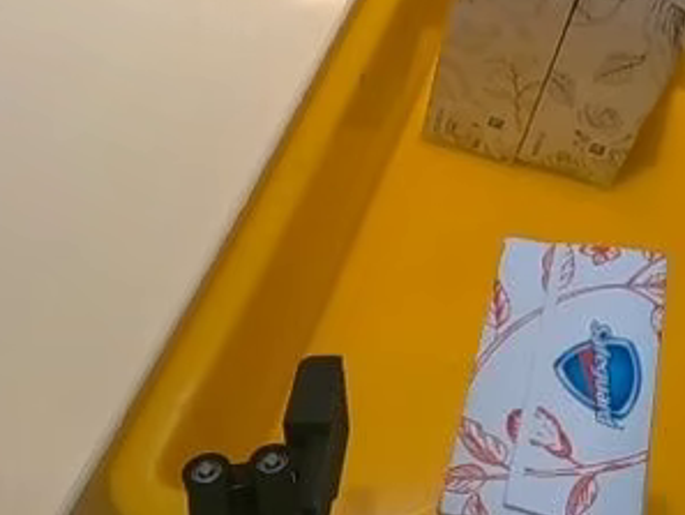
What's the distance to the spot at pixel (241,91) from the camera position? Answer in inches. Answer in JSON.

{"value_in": 13.8}

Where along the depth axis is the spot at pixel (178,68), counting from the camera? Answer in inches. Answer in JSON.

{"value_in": 14.1}

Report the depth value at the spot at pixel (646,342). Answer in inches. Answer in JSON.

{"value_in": 6.6}

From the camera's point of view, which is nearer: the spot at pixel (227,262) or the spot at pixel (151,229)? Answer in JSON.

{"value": "spot at pixel (227,262)"}

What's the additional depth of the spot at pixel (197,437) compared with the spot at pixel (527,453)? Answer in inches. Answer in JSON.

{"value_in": 2.0}

